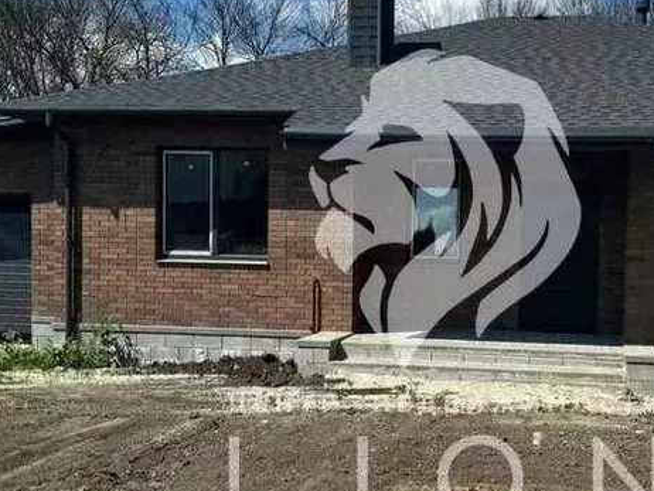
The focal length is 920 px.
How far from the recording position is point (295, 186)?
453 inches

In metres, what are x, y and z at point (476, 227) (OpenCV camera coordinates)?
(1.91, -0.23, 11.58)

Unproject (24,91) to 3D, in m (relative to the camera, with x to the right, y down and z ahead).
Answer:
(-11.38, -5.84, 37.04)

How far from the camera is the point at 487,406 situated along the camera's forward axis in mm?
8710

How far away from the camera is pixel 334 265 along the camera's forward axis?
11465 mm

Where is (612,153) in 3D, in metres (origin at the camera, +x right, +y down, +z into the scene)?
(3.39, -1.10, 10.62)

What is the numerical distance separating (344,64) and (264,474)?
8.29 metres

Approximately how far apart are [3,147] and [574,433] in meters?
8.89

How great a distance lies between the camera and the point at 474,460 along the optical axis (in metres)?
6.72

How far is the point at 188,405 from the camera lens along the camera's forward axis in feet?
30.0

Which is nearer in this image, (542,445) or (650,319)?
(542,445)

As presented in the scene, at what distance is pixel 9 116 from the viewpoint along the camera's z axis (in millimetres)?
12376

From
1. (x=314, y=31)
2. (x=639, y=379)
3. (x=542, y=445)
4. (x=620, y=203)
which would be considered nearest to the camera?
(x=542, y=445)

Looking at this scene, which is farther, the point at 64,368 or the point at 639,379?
the point at 64,368

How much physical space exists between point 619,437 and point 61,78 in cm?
3313

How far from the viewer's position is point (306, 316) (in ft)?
37.8

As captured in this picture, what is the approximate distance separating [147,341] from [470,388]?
4480 mm

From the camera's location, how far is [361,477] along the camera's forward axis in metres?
6.38

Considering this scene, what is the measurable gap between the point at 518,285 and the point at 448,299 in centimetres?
94

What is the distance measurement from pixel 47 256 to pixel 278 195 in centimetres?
317

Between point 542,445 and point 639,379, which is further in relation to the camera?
point 639,379

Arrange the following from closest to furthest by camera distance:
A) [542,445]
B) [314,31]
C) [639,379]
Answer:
[542,445] < [639,379] < [314,31]

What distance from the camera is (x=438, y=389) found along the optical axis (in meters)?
9.60
